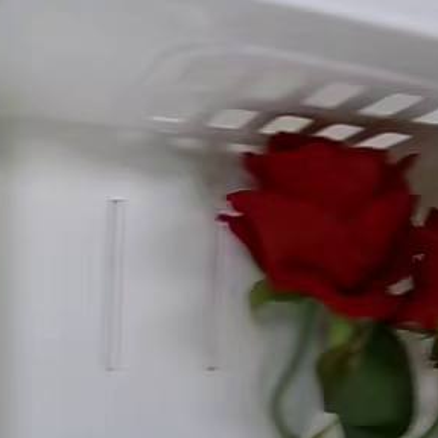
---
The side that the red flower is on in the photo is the right.
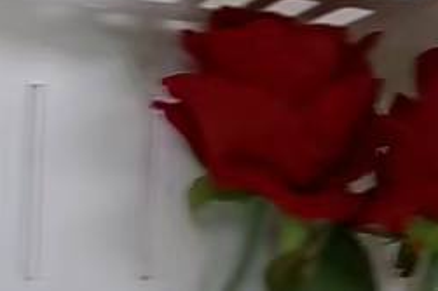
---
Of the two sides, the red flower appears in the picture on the right.
